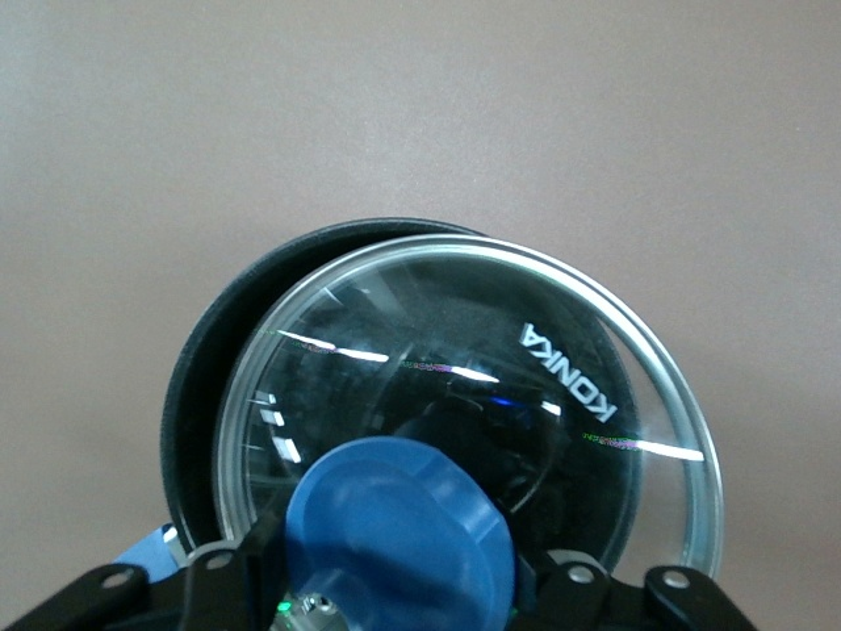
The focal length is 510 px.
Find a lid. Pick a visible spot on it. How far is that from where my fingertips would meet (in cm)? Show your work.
Where the fingertips would meet: at (392, 513), depth ~ 16.4 cm
Lid: at (471, 347), depth ~ 16.9 cm
Forward = object depth - fingertip depth = 16.9 - 16.4 = 0.5 cm
Right of the fingertips ~ 2.6 cm
Down from the fingertips ~ -5.3 cm
Total distance = sqrt(forward**2 + right**2 + down**2) = sqrt(0.5**2 + 2.6**2 + (-5.3)**2) = 5.9 cm
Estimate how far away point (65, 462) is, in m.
0.274
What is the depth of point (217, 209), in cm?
25.8
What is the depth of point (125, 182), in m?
0.259
